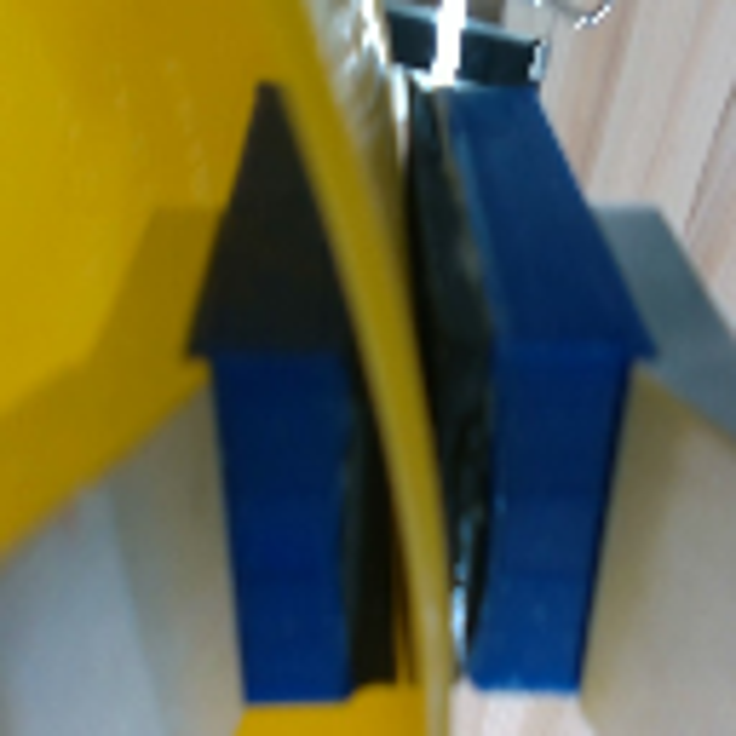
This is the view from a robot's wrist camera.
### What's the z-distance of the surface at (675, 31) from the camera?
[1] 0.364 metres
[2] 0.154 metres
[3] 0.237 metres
[1] 0.364 metres

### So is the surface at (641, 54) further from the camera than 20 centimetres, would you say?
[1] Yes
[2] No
[1] Yes

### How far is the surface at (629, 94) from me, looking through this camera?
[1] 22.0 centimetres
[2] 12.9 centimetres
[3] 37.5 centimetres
[3] 37.5 centimetres

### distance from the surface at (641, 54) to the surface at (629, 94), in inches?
0.6 inches

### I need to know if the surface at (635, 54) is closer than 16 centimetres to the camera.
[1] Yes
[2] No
[2] No

